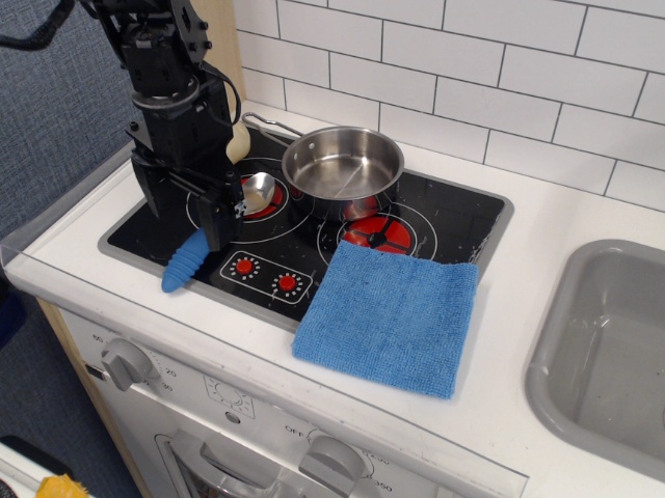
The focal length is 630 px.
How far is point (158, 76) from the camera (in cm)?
34.9
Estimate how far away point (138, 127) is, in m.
0.420
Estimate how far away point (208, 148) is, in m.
0.396
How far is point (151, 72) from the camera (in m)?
0.348
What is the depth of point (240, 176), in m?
0.376
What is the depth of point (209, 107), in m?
0.381
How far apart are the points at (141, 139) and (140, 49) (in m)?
0.082
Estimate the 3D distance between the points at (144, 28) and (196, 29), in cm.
2.8
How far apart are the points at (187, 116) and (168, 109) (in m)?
0.017
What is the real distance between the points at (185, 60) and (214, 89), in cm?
2.9
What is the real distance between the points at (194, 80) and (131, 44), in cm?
4.4
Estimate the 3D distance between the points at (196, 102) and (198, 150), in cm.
3.2
